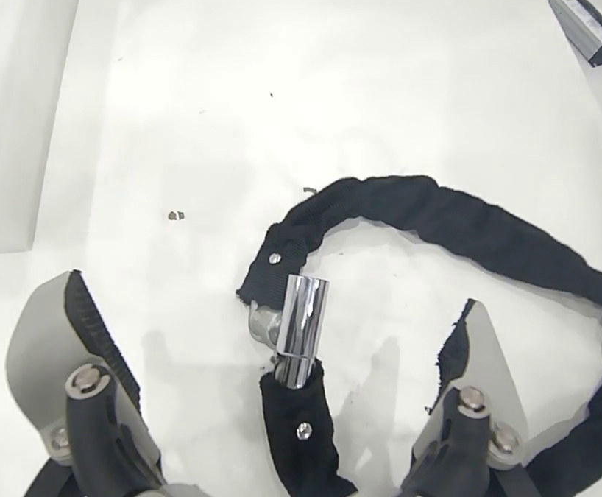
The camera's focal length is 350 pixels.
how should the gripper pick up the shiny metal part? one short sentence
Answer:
grip it firmly around its sides, since the smooth metal could slip.
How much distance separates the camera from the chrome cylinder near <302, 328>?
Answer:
14.5 cm
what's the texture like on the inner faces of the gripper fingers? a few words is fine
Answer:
black, rough and ridged
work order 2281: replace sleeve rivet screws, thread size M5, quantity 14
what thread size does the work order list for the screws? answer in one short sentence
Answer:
the work order lists thread size M5.
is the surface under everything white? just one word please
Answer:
yes
